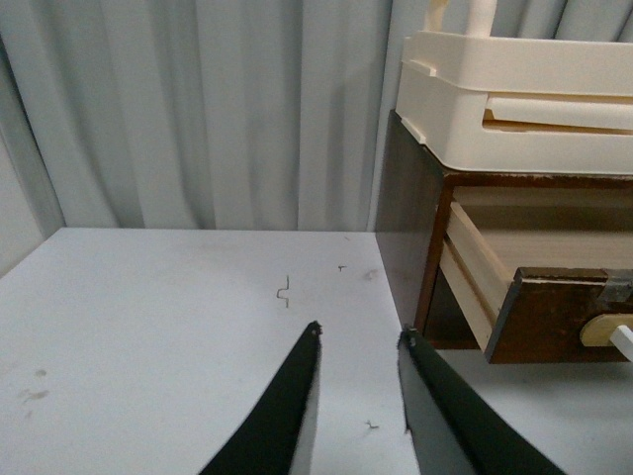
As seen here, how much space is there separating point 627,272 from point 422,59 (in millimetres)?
292

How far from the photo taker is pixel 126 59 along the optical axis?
52.5cm

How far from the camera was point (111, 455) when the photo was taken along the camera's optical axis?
0.34m

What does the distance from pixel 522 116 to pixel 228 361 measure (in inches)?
14.66

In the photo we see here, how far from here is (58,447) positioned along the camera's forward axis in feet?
1.12

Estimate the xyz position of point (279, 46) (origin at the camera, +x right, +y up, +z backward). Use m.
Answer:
(-0.050, 0.269, -0.536)

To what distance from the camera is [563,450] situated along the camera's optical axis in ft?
1.16

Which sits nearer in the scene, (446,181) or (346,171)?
(446,181)

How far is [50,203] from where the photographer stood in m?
0.64

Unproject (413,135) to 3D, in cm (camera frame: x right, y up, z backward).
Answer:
(10.8, 11.9, -43.4)

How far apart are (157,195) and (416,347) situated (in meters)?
0.63

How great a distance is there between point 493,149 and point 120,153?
1.759ft

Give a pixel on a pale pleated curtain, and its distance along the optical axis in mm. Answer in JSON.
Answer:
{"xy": [198, 110], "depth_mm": 579}

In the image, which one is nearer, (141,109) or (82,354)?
(82,354)

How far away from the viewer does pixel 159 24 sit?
1.676ft

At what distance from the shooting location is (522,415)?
0.38 metres

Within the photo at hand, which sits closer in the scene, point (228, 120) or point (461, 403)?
point (461, 403)

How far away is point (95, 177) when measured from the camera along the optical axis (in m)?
0.63
